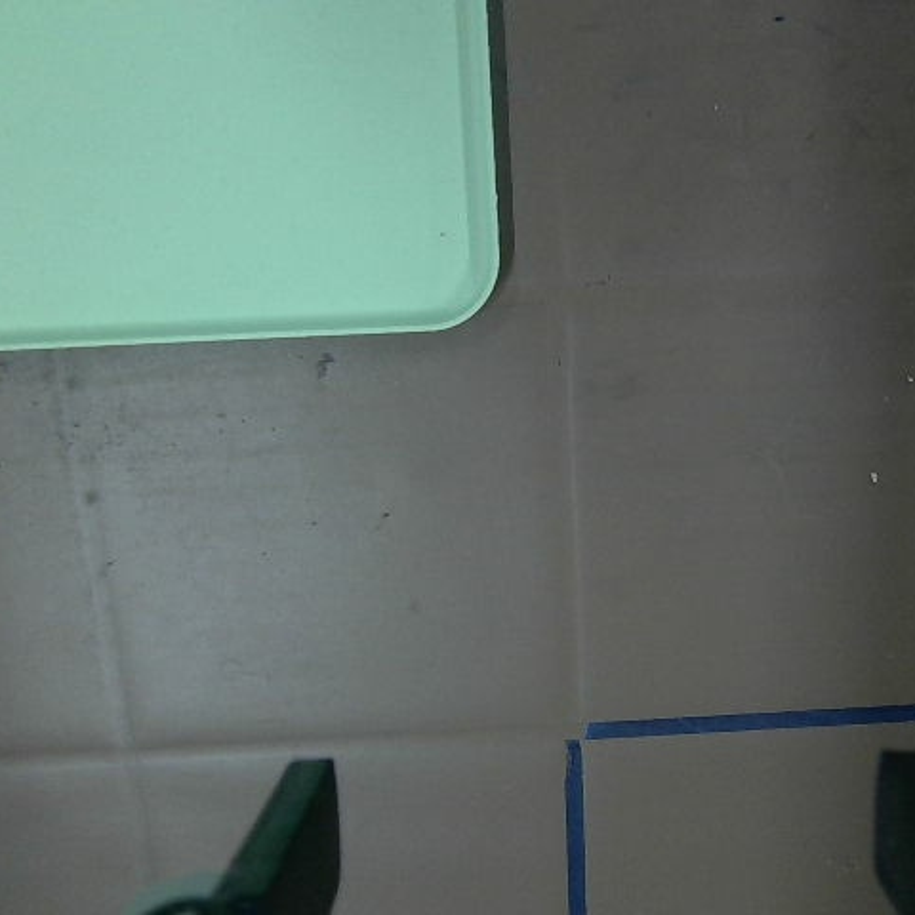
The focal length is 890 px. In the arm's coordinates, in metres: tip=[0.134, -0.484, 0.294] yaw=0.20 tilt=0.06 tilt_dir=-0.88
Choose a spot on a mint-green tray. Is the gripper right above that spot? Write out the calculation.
Mint-green tray: pixel (153, 170)
Going straight down, the gripper lands at: (547, 484)
Gap right in the image ≈ -0.181 m
Gap up in the image ≈ 0.155 m
Image right, in the arm's axes = (cos(yaw), sin(yaw)) = (cos(0.20), sin(0.20)) = (0.980, 0.199)
Image up, in the arm's axes = (-sin(yaw), cos(yaw)) = (-0.199, 0.980)
Move = gap right × image right + gap up × image up = -0.181 × (0.980, 0.199) + 0.155 × (-0.199, 0.980) = (-0.208, 0.116) m
New position = tip + move = (0.134, -0.484) + (-0.208, 0.116) = (-0.074, -0.368) m
Length of the move = √((-0.208)² + 0.116²) = 0.238 m
Lined up (within 0.02 m)? 0.238 ≥ 0.02, so no
